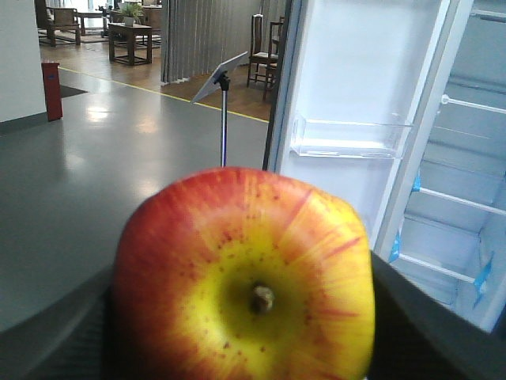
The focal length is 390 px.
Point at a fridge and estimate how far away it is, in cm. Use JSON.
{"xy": [389, 114], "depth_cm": 96.5}
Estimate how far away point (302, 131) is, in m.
0.924
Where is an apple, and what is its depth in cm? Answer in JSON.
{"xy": [243, 276], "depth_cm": 9.0}
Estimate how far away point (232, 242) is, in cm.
8.9
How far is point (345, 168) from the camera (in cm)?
100.9
